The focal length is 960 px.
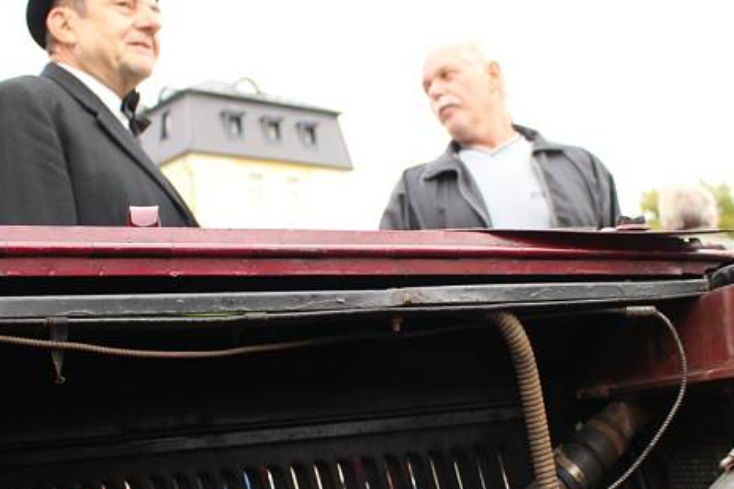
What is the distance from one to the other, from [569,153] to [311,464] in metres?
1.91

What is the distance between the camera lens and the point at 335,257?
1.55 meters

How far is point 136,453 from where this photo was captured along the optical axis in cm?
201

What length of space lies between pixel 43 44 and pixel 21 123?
2.34ft

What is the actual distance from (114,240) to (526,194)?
2367 mm

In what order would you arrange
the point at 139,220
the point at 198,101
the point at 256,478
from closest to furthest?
the point at 139,220, the point at 256,478, the point at 198,101

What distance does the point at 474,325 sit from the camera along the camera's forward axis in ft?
5.89

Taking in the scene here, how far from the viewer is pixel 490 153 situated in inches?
147

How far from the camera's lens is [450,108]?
3743 mm

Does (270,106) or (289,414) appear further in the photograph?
(270,106)

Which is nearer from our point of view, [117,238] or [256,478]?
[117,238]

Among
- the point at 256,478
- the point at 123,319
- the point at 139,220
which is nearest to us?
the point at 123,319

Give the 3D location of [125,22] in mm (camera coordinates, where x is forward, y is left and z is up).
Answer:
(2836, 695, 636)

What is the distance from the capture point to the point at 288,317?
4.76 ft

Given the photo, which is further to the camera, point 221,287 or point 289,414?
point 289,414

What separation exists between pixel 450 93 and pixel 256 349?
232 cm

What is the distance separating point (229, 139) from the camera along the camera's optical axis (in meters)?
36.1

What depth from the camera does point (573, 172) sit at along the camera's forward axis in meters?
3.56

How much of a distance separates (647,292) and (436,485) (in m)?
0.74

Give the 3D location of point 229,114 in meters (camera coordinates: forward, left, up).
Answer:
(36.50, 5.12, 4.84)

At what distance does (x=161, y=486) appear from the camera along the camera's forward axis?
204cm

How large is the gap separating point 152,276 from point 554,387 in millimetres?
1231

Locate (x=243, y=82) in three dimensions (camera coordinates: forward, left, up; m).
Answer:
(38.78, 4.87, 6.39)
